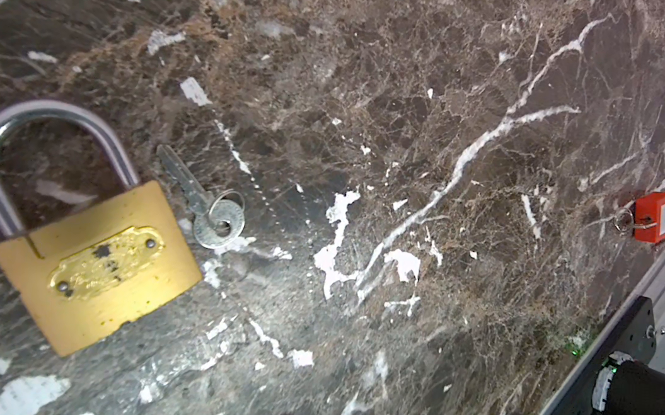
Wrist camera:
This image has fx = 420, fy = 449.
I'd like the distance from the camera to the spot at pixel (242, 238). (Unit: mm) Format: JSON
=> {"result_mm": 189}
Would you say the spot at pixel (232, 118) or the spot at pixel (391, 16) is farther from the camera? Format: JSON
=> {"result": "spot at pixel (391, 16)"}
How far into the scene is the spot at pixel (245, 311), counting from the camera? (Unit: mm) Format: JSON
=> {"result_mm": 194}
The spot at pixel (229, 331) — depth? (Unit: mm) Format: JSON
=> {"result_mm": 192}
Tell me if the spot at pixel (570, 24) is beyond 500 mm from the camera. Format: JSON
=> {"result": false}
